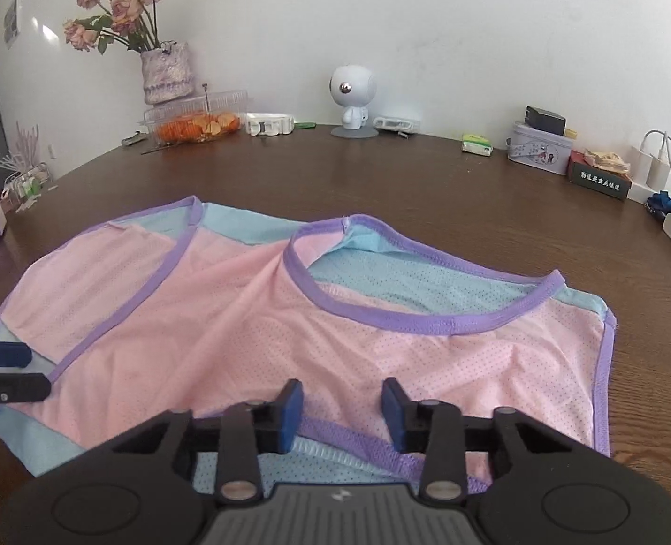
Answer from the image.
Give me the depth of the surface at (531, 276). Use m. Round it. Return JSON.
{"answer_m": 0.25}
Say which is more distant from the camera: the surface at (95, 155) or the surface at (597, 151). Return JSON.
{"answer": "surface at (95, 155)"}
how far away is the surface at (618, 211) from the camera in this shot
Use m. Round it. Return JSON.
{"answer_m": 0.37}
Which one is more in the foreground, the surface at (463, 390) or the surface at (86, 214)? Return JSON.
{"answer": "surface at (463, 390)"}
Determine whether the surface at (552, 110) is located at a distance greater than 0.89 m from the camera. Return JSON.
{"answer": false}
